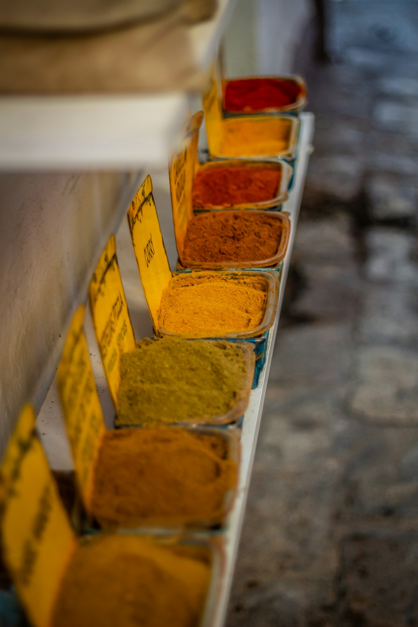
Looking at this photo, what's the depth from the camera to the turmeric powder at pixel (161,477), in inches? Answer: Around 32.5 inches.
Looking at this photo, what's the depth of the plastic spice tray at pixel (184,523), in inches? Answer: Around 31.2 inches.
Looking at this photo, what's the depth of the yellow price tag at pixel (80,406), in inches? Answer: Around 31.4 inches.
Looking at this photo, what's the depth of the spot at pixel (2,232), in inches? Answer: Around 35.9 inches.
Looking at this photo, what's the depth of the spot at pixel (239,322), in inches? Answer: Around 40.4 inches.
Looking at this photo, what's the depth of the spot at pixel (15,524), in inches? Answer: Around 27.1 inches.
